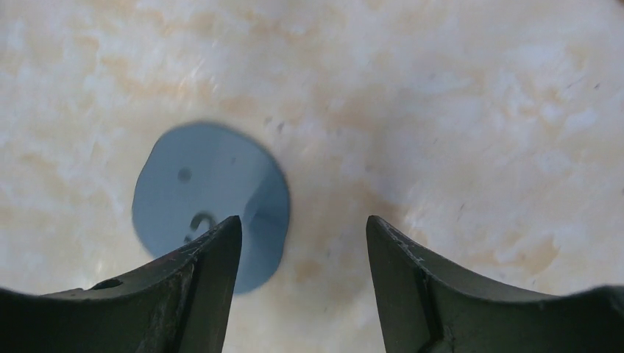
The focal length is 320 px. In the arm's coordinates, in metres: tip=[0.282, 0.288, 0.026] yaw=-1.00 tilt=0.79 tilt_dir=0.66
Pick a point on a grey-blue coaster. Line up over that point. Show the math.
Grey-blue coaster: pixel (211, 176)
Spot straight below the gripper: (306, 217)
Offset right in the picture ≈ -0.049 m
Offset up in the picture ≈ 0.021 m
Picture right, in the arm's axes = (cos(yaw), sin(yaw)) = (cos(-1.00), sin(-1.00)) = (0.540, -0.841)
Picture up, in the arm's axes = (-sin(yaw), cos(yaw)) = (0.841, 0.540)
Move = offset right * picture right + offset up * picture up = -0.049 * (0.540, -0.841) + 0.021 * (0.841, 0.540) = (-0.009, 0.053) m
New position = tip + move = (0.282, 0.288) + (-0.009, 0.053) = (0.273, 0.341) m
Distance to move = sqrt((-0.009)^2 + 0.053^2) = 0.054 m
Already lined up (within 0.02 m)? 0.054 >= 0.02, so no
